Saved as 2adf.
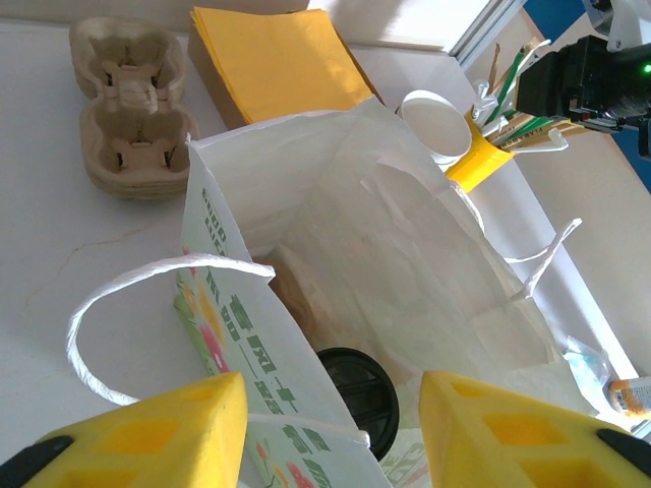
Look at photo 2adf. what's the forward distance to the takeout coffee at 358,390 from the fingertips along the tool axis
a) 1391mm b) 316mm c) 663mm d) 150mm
d)
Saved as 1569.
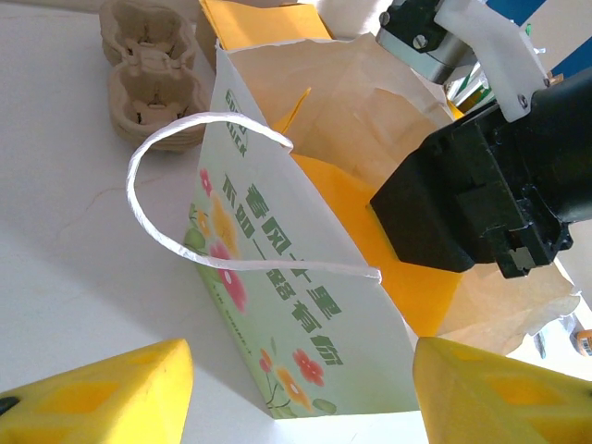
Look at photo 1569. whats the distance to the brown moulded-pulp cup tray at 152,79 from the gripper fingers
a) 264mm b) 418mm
b)
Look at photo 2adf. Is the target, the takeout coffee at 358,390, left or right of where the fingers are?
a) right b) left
a)
